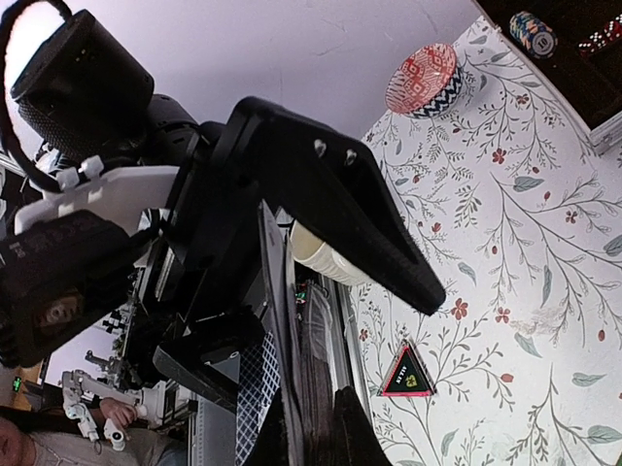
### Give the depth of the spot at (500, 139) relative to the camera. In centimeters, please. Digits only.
30.8

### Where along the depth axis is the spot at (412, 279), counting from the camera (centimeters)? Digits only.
9.2

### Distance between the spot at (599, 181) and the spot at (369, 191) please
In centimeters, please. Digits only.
23.2

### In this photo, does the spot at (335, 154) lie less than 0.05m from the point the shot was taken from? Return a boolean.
false

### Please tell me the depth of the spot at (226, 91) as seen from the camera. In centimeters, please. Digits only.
53.0

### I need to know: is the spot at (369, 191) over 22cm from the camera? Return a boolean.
false

